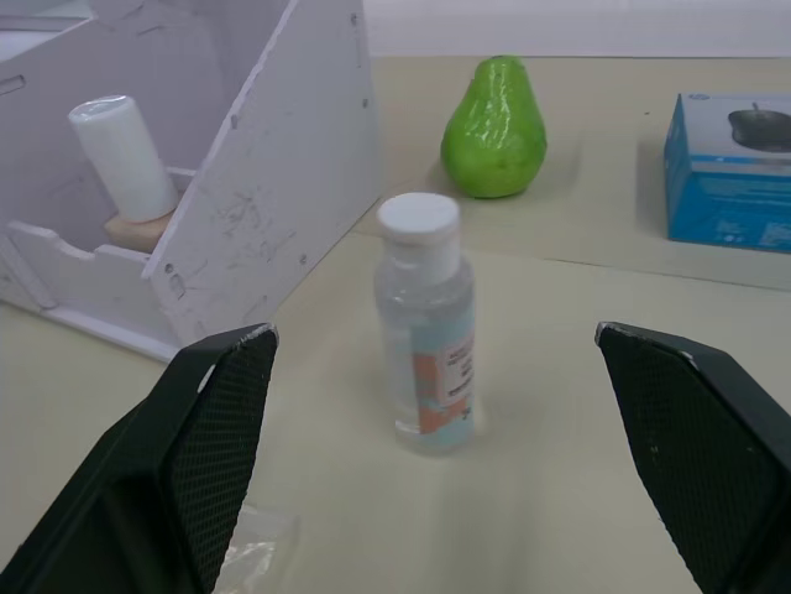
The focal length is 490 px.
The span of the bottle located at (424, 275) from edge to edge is 0.030 m.
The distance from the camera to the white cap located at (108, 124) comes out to 0.186 m.
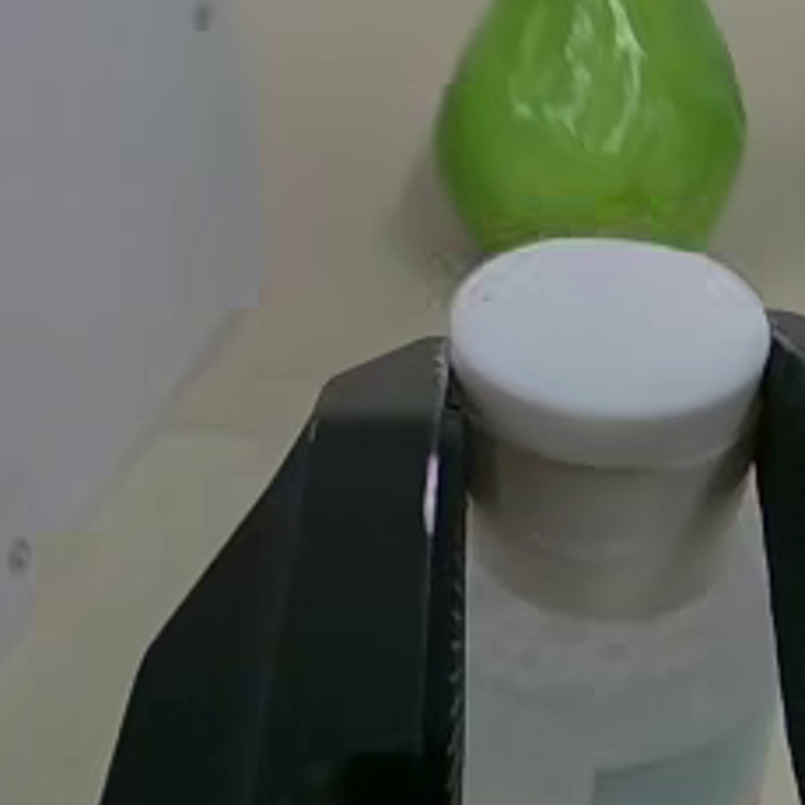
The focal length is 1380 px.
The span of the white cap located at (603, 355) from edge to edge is 0.021 m.
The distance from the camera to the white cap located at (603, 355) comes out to 0.091 m.
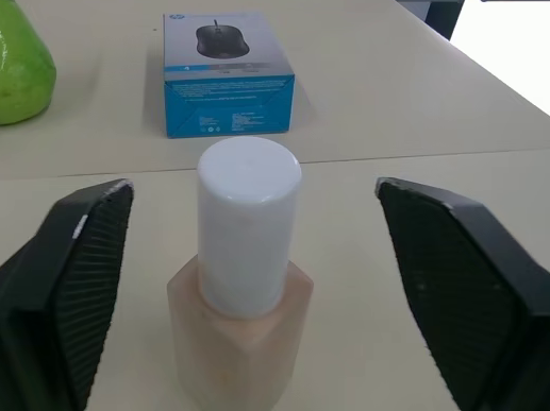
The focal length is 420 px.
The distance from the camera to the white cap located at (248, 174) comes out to 0.095 m.
